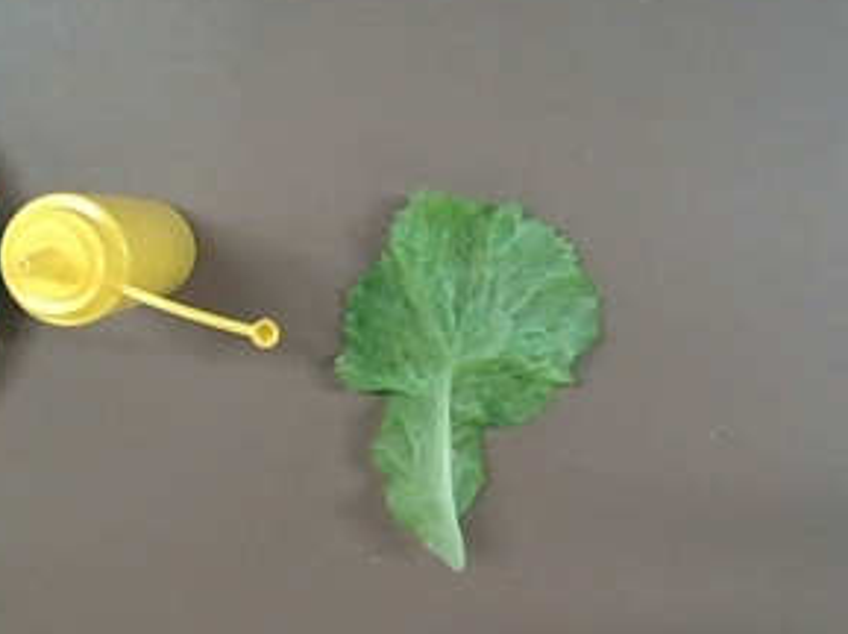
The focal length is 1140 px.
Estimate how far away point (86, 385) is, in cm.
56.0
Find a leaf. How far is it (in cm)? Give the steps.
Location: (470, 321)
Edges: (381, 470), (531, 218)
Size in the image = sqrt((531 - 381)^2 + (470 - 218)^2) = 293 px
True size: about 13.8 cm
Depth = focal length * true size / size in the image = 1140 * 13.8 / 293 = 53.7 cm
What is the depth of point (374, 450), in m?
0.546
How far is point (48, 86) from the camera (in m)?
0.533
